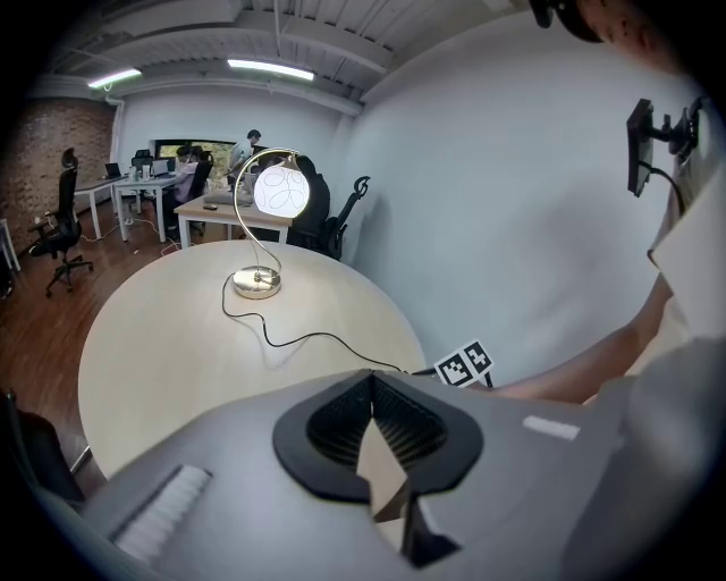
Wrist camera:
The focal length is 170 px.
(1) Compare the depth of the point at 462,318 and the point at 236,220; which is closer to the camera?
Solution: the point at 462,318
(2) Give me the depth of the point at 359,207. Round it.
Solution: 1.86 metres
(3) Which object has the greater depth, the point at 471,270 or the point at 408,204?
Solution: the point at 408,204
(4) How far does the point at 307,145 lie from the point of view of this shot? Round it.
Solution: 2.78 metres
